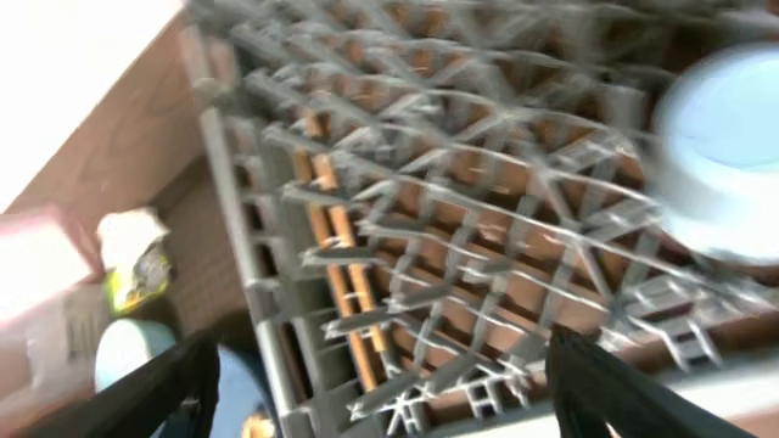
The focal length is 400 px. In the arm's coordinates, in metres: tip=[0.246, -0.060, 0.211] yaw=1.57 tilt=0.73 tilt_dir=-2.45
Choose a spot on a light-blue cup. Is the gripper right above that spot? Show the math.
Light-blue cup: pixel (730, 145)
Going straight down, the gripper lands at: (537, 297)
Offset right in the image: about 0.087 m
Offset up in the image: about 0.066 m
Image right, in the arm's axes = (cos(yaw), sin(yaw)) = (cos(1.57), sin(1.57)) = (0.001, 1.000)
Image up, in the arm's axes = (-sin(yaw), cos(yaw)) = (-1.000, 0.001)
Move = offset right * image right + offset up * image up = 0.087 * (0.001, 1.000) + 0.066 * (-1.000, 0.001) = (-0.066, 0.087) m
Target = tip + move = (0.246, -0.060) + (-0.066, 0.087) = (0.180, 0.027) m
Distance to move = sqrt((-0.066)^2 + 0.087^2) = 0.109 m
Lined up (within 0.02 m)? 0.109 >= 0.02, so no
